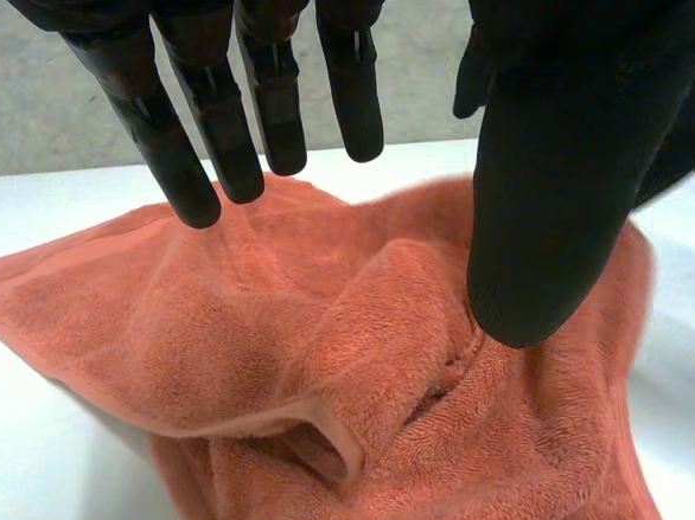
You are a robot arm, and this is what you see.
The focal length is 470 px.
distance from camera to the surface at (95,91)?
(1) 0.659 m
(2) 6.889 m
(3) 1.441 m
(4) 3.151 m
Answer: (1) 0.659 m
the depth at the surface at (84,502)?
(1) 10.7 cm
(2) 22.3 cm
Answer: (2) 22.3 cm
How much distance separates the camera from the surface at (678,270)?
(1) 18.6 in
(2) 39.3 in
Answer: (1) 18.6 in
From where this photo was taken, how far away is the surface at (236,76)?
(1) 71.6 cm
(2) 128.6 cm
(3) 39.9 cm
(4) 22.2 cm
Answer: (1) 71.6 cm
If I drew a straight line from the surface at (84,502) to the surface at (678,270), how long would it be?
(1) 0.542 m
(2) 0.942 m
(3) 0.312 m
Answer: (1) 0.542 m
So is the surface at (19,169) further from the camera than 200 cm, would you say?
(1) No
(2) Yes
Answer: (1) No
